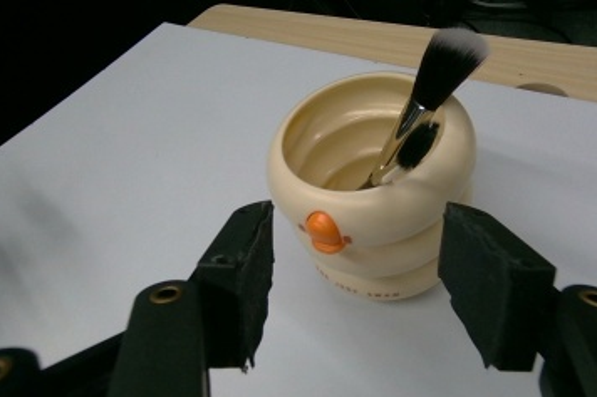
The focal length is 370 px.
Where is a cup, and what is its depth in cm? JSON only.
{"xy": [369, 193], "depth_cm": 14.9}
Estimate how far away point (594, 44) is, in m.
1.19
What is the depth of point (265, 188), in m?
0.30
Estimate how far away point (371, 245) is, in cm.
15.9
